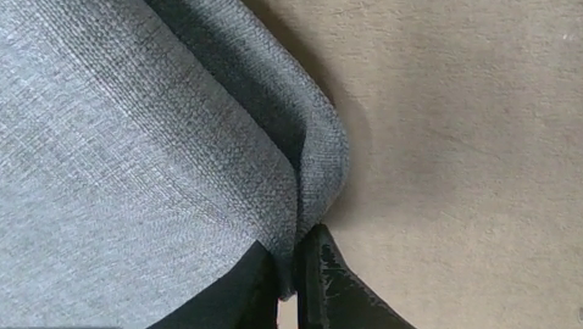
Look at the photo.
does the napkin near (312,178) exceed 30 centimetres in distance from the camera no
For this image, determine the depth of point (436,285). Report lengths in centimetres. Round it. Around 16 centimetres.
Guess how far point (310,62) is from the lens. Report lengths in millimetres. I'd say 120 millimetres.
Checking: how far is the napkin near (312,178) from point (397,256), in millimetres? Best guess: 40 millimetres.
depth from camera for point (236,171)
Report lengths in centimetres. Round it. The depth is 14 centimetres.
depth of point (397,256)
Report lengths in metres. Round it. Maybe 0.16 metres.
